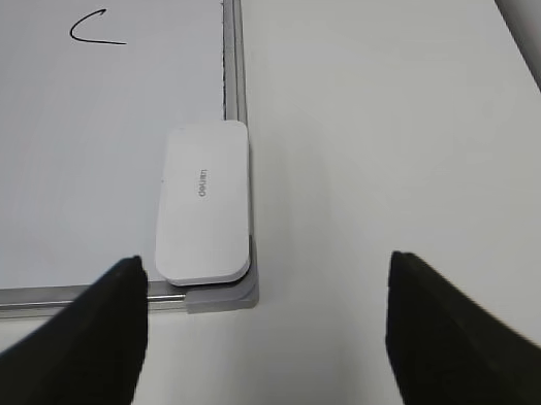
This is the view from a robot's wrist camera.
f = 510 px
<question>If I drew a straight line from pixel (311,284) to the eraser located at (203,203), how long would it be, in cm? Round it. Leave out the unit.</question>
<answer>9</answer>
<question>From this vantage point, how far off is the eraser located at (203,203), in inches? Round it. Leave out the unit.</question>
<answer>13</answer>
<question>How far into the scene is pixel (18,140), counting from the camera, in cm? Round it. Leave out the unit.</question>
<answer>41</answer>
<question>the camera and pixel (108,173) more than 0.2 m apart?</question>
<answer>yes</answer>
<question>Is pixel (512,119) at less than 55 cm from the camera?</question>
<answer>yes</answer>
